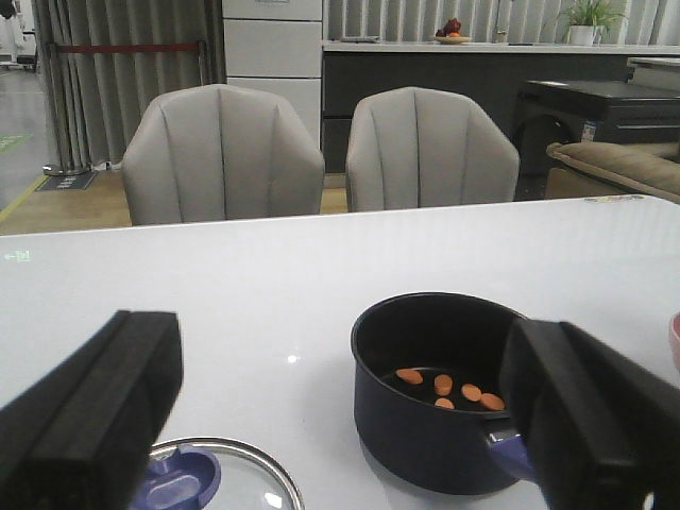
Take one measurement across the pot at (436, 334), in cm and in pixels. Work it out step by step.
True size ≈ 17.1 cm
Edges: (432, 488), (437, 293)
Size in the image = √((437 − 432)² + (488 − 293)²) = 195 px
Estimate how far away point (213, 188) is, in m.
1.360
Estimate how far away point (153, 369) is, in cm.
9.2
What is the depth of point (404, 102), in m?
1.442
